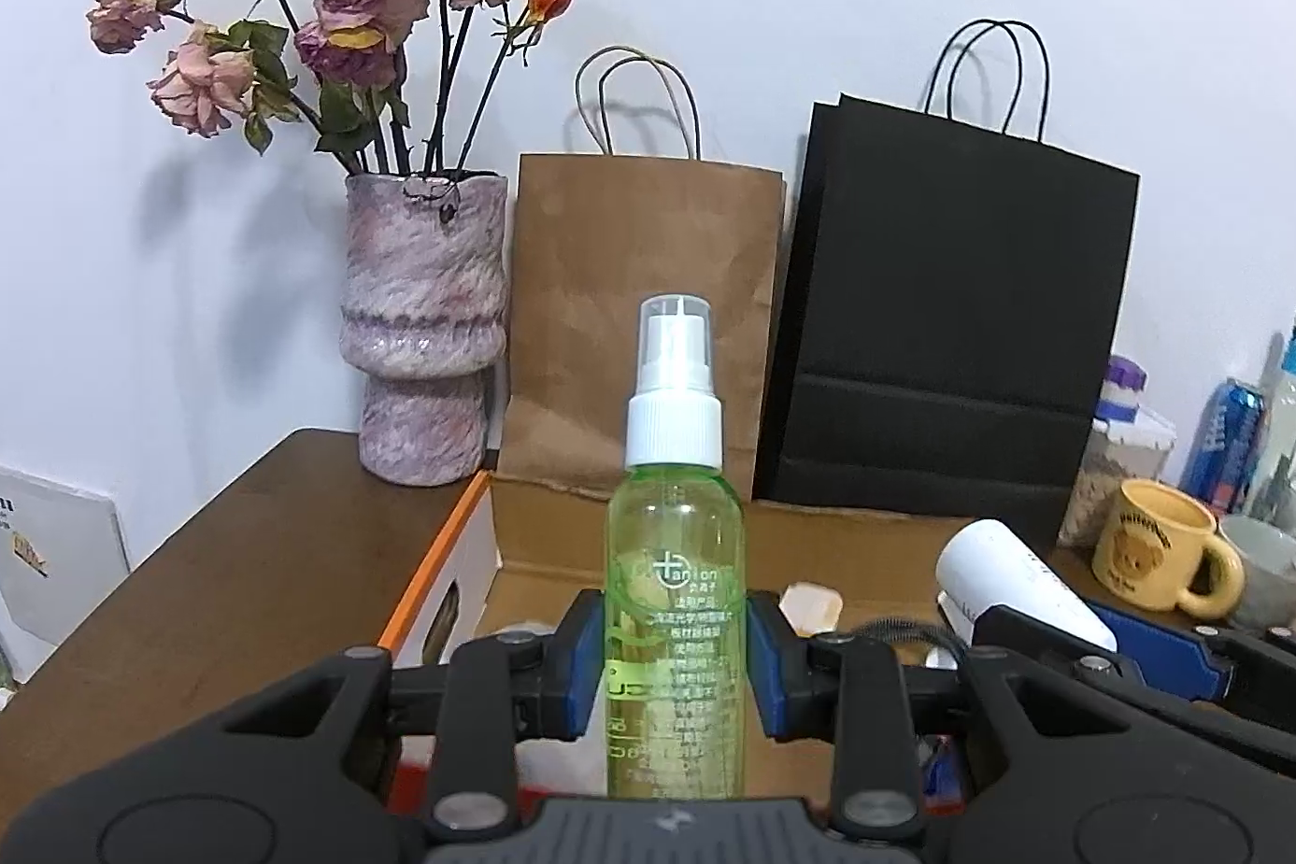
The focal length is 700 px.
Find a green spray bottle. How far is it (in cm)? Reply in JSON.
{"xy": [673, 535], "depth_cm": 13.6}
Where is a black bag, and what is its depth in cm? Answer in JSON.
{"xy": [959, 261], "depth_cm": 45.5}
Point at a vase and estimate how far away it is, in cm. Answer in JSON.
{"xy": [424, 290], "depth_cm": 45.6}
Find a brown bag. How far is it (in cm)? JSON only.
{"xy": [611, 232], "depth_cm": 50.9}
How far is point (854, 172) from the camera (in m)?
0.440
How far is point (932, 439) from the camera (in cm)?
49.9
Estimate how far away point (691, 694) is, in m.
0.129
